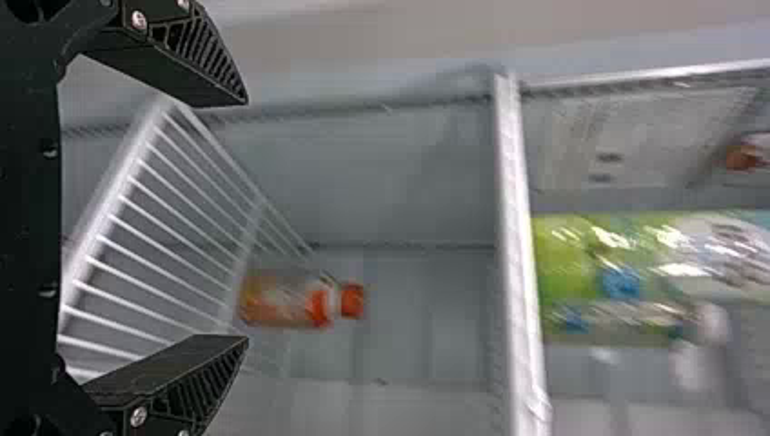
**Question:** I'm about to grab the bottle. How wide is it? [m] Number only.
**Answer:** 0.060

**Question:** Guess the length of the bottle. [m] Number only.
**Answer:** 0.129

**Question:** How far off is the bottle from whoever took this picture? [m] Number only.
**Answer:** 0.404

